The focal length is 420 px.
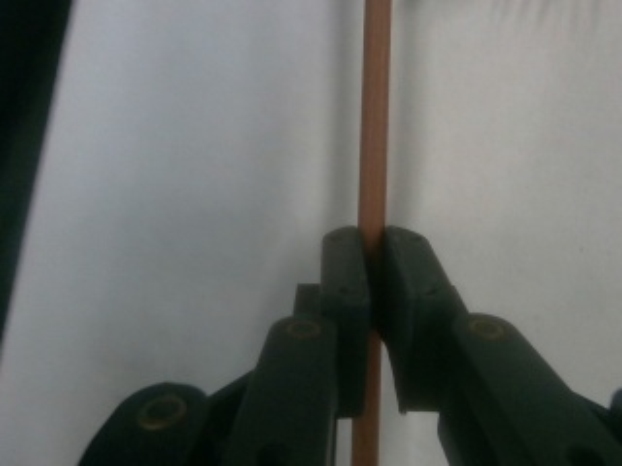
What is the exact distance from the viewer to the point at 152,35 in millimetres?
124

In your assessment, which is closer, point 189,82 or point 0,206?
point 189,82

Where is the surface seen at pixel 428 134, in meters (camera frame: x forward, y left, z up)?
(0.121, -0.034, 0.029)

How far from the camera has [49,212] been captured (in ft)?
0.432

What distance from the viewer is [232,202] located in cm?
12.7

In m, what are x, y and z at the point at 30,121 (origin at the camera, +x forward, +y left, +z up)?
(0.160, 0.103, 0.041)

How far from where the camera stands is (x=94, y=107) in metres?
0.128

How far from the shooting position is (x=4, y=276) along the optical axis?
0.591ft

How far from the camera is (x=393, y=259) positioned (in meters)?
0.083

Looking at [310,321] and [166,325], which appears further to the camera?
[166,325]

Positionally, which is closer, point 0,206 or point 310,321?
point 310,321

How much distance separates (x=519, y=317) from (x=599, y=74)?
0.244ft

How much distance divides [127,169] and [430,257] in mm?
94

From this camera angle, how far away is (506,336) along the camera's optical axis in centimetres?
6.4

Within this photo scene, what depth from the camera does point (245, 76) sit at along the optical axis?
124mm

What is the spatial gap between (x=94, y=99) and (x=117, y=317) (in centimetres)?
6.6

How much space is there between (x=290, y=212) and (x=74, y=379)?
0.087 metres

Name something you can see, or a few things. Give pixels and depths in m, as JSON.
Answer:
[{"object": "chopstick", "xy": [372, 146], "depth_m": 0.090}]
